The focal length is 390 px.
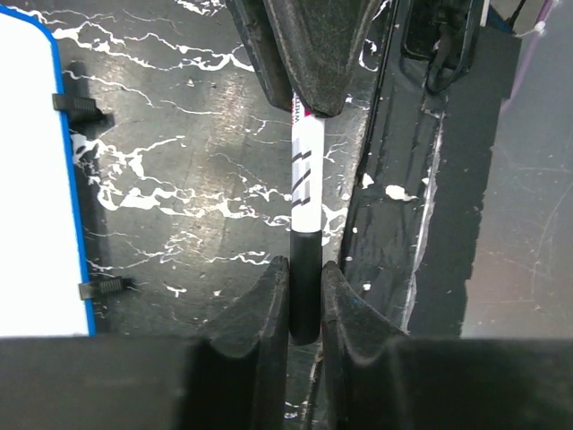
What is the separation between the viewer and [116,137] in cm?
34.6

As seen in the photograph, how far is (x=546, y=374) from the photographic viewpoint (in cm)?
3.0

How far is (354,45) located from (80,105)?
28.2 centimetres

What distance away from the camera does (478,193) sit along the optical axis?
35.4cm

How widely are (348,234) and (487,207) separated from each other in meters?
0.136

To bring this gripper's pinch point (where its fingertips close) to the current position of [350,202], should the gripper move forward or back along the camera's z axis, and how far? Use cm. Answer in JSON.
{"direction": "forward", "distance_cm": 20.3}

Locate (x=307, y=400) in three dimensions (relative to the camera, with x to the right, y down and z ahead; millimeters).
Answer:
(19, 163, 336)

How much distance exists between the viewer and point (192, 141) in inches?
13.69

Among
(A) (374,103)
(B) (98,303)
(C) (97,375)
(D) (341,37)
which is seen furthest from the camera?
(A) (374,103)

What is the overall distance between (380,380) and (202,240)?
315mm

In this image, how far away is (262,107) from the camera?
35.2 cm

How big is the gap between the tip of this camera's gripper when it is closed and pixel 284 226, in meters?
0.197

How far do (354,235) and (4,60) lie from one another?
302 mm

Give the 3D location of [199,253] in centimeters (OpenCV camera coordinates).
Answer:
(-7.5, 3.3, 34.1)

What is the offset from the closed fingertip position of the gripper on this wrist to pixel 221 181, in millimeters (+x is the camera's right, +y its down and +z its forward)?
(-64, -49, 197)

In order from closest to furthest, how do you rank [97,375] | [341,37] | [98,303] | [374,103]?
[97,375] < [341,37] < [98,303] < [374,103]

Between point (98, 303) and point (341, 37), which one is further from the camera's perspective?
point (98, 303)

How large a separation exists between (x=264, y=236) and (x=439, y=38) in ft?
0.816

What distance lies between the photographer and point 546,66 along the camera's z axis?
36.6cm

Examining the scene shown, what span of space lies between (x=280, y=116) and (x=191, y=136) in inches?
3.21

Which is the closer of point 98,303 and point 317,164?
point 317,164

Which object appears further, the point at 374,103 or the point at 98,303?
the point at 374,103

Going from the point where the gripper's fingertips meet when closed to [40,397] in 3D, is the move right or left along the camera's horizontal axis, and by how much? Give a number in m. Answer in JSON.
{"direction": "left", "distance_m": 0.027}

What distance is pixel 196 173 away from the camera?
0.346 m

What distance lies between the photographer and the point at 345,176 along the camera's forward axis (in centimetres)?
35.1

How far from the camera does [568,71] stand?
1.203 feet

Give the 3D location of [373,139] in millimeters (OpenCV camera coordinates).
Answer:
(81, -70, 356)
